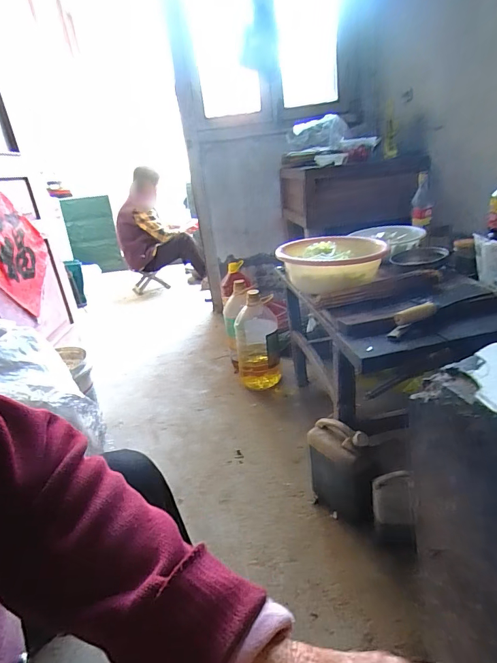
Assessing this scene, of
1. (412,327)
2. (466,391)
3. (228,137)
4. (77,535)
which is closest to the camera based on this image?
(77,535)

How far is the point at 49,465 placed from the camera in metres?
0.254

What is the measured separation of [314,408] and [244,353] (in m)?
0.382

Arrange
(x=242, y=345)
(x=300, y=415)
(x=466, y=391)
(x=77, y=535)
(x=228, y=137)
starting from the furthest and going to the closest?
1. (x=228, y=137)
2. (x=242, y=345)
3. (x=300, y=415)
4. (x=466, y=391)
5. (x=77, y=535)

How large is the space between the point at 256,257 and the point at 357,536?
1.645 metres

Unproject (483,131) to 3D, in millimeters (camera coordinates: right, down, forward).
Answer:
(772, -657, 1301)

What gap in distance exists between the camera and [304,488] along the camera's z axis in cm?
101.8

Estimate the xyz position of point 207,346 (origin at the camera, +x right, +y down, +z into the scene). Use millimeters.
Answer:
(-207, 77, 1990)

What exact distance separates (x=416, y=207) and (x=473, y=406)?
1.245m

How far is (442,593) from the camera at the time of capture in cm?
36.1

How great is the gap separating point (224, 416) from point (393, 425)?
0.587 m

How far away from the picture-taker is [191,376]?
1710mm

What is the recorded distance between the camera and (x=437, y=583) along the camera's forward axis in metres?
0.367

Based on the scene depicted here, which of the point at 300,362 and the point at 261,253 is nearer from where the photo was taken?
the point at 300,362

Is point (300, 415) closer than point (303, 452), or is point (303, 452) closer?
point (303, 452)

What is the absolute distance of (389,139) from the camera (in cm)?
165.7

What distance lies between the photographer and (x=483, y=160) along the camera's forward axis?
1.287 m

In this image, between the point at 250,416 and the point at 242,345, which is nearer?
the point at 250,416

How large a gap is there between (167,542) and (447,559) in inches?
9.84

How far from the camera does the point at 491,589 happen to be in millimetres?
285

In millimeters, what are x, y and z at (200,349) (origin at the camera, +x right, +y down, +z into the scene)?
(-241, 90, 1982)

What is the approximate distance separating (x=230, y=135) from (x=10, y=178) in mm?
1097

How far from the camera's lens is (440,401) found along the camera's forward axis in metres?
0.306
